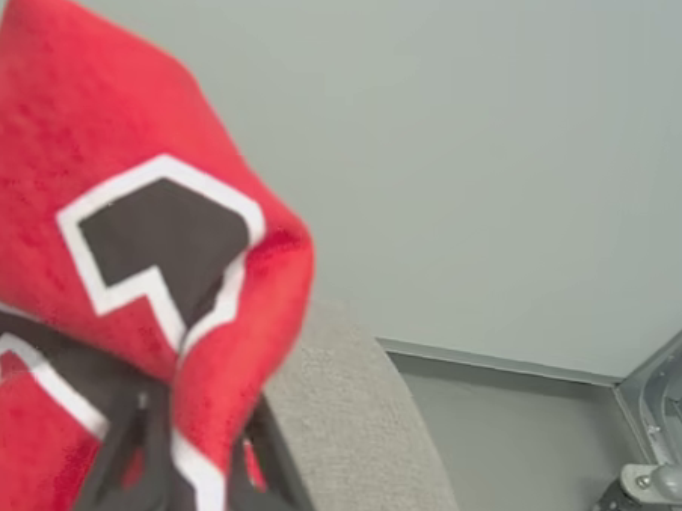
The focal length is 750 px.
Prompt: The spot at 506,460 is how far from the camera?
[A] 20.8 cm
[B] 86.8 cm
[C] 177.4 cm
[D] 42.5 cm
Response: B

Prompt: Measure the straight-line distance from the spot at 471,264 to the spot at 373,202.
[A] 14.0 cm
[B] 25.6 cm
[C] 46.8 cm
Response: A

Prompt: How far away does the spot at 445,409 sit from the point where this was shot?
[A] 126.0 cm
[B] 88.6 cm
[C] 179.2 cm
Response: B

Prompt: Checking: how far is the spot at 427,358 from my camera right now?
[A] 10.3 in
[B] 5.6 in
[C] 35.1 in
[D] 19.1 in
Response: C

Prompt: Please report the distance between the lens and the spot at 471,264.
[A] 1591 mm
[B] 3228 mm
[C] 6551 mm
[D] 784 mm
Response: D

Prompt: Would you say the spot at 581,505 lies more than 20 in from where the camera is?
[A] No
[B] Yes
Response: B

